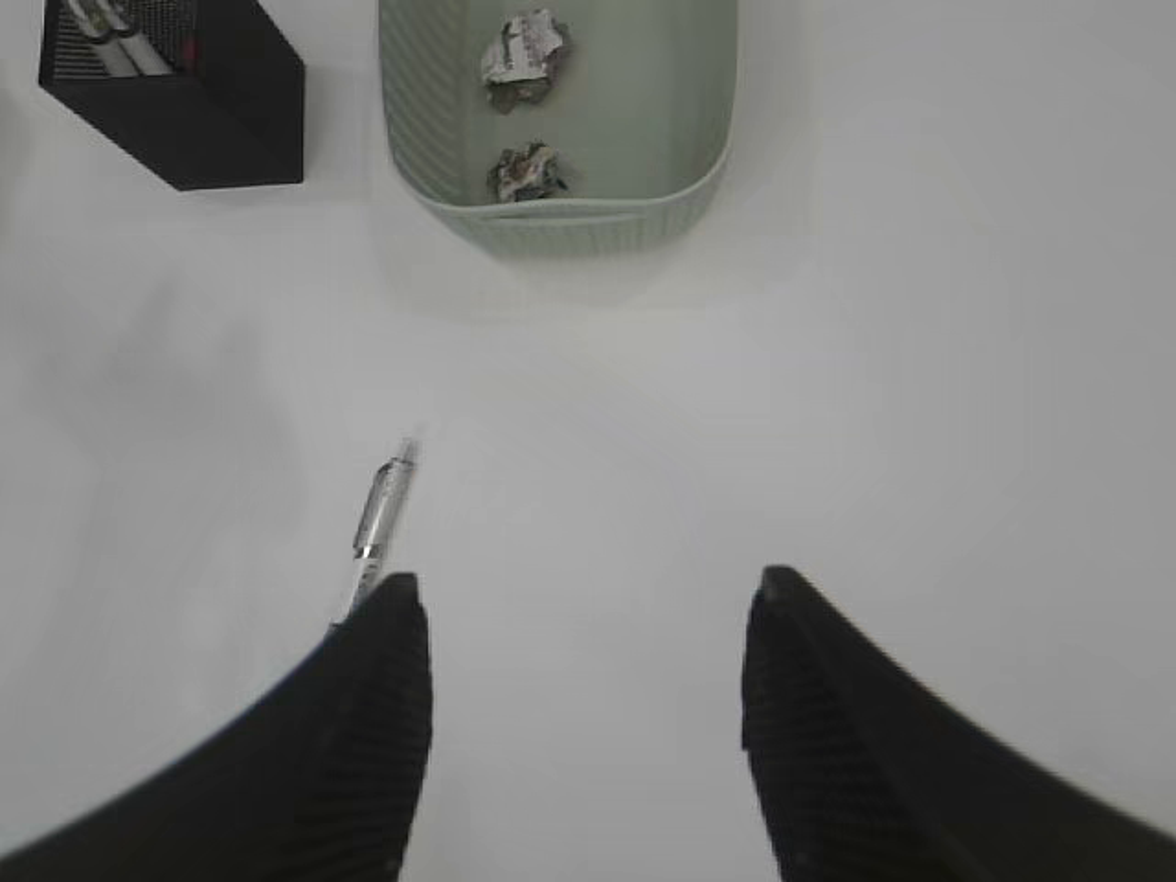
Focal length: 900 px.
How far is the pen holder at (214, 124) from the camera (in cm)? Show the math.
Physical size ≈ 12.4 cm
Opposite edges: (54, 95), (304, 95)
Size in the image = 304 − 54 = 250 px
Depth = focal length × physical size ÷ size in the image = 900 × 12.4 ÷ 250 = 44.6 cm
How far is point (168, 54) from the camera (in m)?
0.430
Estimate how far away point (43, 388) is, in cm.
48.6
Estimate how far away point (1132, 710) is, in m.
0.399
